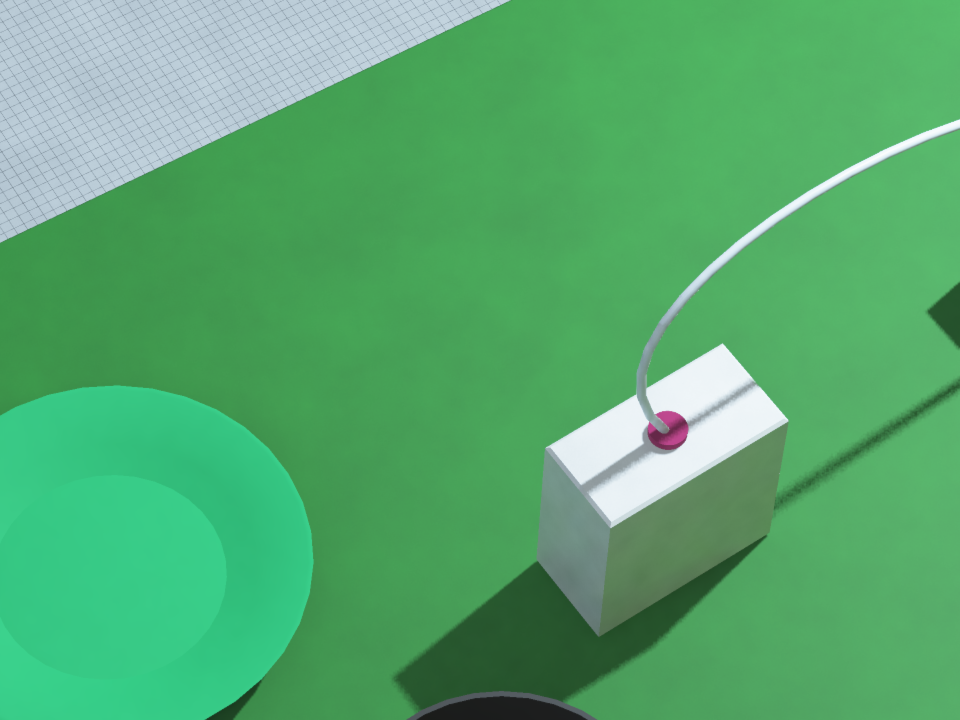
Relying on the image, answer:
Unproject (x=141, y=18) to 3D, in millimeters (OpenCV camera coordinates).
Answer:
(-292, -295, 3544)

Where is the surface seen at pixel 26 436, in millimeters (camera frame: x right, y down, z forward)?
(-259, 44, 2344)

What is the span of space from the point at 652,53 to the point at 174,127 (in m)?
1.03

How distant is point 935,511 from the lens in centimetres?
235.2

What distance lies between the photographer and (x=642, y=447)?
2.22 m

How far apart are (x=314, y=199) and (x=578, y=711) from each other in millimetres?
429

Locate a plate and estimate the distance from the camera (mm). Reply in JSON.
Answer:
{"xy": [141, 557], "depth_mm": 2318}

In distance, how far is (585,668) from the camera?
229.2cm

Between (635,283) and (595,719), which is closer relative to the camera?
(595,719)

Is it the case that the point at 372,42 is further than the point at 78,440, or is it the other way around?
the point at 372,42

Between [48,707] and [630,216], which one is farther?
[630,216]

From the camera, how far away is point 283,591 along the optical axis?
2293mm

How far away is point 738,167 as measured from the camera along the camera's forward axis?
2477mm

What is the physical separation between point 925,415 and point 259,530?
15.54 inches

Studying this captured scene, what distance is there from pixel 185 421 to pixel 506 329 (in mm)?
201

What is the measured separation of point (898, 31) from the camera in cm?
253.5

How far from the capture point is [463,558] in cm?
232.7

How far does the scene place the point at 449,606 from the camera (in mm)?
2311
